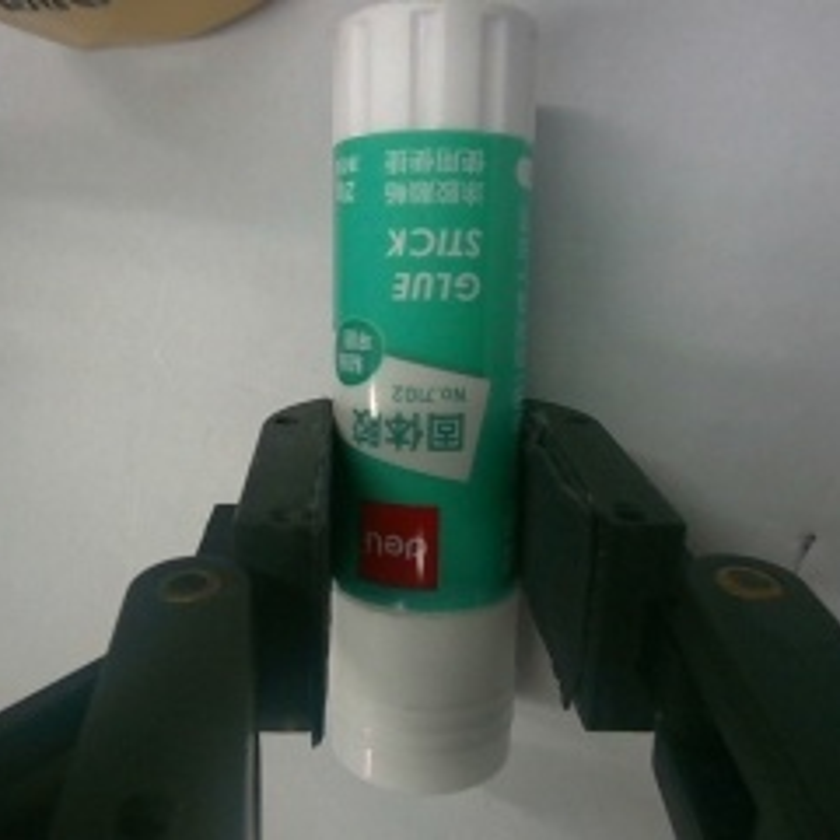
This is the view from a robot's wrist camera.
Is the width of the green label smaller than 40 mm? Yes or no?
Answer: yes
Using the wrist camera's axes, express the position of the glue stick seen at (435, 96) relative to the green label seen at (428, 183) as left/right, up/down and forward/back distances. Answer in mm. Roughly is fine.
Answer: right: 1 mm, then up: 8 mm, then back: 1 mm
